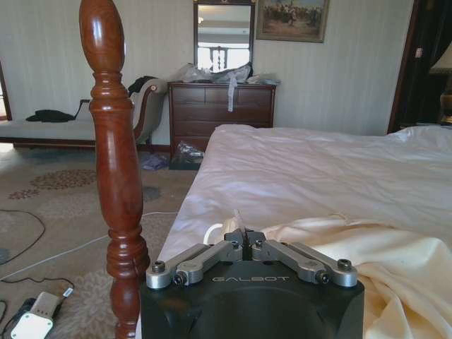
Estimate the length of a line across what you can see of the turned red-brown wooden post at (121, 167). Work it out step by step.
True size ~ 8.5 cm
Endpoints: (97, 170), (138, 165)
Size in pixels = sqrt((138 - 97)**2 + (170 - 165)**2) = 41 px
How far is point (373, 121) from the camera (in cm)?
358.8
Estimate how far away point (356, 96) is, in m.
3.503
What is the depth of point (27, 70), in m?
3.419
